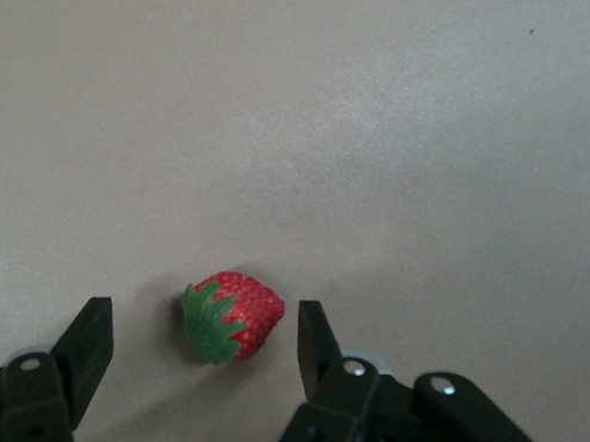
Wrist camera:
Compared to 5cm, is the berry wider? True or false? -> False.
